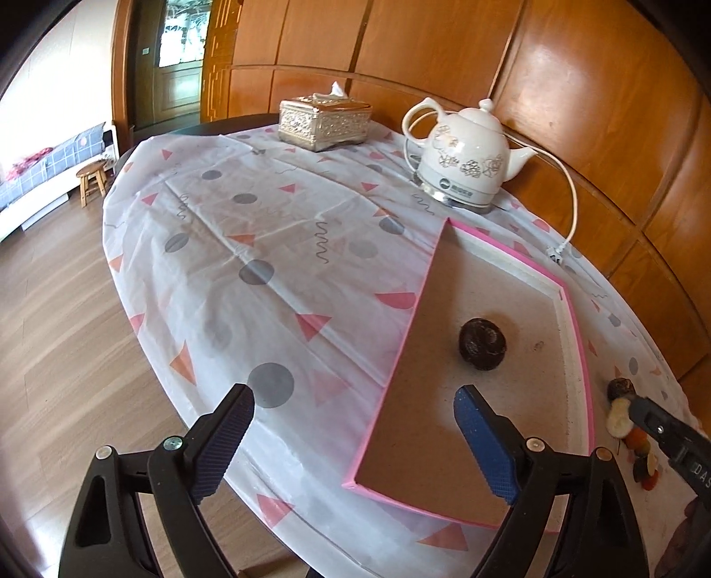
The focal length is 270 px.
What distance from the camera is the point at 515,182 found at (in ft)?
1.42

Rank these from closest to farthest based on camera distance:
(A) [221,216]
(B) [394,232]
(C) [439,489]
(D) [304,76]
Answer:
(C) [439,489], (A) [221,216], (B) [394,232], (D) [304,76]

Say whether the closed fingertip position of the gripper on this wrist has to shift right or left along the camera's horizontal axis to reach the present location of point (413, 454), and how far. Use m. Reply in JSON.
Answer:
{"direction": "right", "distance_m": 0.037}

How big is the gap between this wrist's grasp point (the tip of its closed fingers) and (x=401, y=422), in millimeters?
57

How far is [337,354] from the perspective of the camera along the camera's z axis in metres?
0.19

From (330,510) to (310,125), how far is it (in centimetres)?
53.9

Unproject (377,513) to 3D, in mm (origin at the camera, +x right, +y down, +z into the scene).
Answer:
(14, 118, 126)

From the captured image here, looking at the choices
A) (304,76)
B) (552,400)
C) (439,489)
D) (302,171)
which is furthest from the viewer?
(304,76)

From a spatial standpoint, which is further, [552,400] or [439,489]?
[552,400]

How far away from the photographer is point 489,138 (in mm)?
319

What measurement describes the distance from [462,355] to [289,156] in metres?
0.42

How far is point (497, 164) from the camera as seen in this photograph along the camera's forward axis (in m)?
0.34

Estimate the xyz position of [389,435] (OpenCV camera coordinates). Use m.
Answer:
(0.022, 0.077, 0.154)

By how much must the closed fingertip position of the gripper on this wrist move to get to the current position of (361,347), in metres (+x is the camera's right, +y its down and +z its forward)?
(0.006, -0.008, 0.064)

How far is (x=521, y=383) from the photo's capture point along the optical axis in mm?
198

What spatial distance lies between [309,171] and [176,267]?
254 mm

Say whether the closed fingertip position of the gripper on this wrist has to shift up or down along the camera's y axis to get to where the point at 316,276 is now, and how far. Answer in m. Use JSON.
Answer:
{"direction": "up", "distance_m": 0.063}

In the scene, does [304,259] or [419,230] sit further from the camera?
[419,230]

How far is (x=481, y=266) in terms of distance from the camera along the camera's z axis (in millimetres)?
295

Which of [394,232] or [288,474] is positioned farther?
[394,232]

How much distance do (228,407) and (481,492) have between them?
162 mm

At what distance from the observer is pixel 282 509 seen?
0.436 ft

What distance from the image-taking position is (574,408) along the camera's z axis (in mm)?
178

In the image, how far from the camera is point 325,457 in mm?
144

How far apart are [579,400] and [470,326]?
0.14 metres

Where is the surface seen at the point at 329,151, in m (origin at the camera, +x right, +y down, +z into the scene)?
(-0.044, -0.299, 0.454)

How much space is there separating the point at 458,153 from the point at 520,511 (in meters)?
0.43
